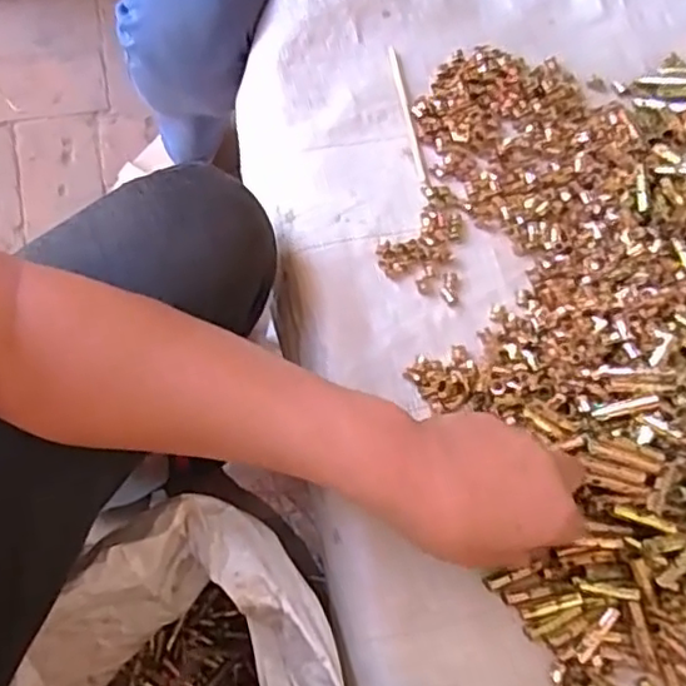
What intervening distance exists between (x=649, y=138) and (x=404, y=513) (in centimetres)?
38.9

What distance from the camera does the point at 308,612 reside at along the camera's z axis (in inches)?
18.58

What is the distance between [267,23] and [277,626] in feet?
1.48

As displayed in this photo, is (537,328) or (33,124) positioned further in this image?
(33,124)

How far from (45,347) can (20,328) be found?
0.050ft

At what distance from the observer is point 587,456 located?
0.53 metres

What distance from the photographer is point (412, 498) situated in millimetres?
396

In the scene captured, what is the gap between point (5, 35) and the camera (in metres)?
0.96

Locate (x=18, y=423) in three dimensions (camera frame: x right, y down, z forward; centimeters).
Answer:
(-17.5, 4.4, 36.5)

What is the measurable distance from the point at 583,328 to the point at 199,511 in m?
0.29

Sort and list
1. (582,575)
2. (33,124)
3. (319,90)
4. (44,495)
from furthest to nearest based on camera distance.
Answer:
(33,124) → (319,90) → (582,575) → (44,495)

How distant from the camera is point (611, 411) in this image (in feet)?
1.75

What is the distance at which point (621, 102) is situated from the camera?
2.118 feet

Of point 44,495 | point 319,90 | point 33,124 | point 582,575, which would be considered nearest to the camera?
point 44,495

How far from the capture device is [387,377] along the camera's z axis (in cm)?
52.5

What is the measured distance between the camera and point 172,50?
57.0 centimetres

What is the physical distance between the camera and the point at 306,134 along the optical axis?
559mm

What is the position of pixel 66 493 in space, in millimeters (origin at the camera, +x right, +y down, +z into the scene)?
(-183, 99, 454)

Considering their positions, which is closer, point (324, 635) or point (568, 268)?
point (324, 635)

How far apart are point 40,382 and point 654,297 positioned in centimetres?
41.9

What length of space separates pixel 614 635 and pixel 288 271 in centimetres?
30.7

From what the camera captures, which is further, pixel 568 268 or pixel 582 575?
pixel 568 268

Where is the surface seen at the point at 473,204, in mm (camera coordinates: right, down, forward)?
(92, -108, 582)
